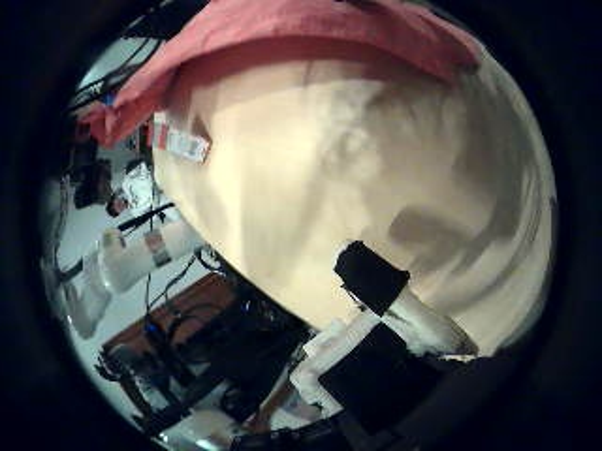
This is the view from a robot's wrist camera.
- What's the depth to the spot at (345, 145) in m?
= 0.081
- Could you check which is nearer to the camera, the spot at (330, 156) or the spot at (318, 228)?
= spot at (330, 156)
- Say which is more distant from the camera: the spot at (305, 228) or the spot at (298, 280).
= spot at (298, 280)
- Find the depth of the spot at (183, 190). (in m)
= 0.259
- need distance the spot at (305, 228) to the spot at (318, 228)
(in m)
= 0.012
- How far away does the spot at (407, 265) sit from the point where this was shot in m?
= 0.084
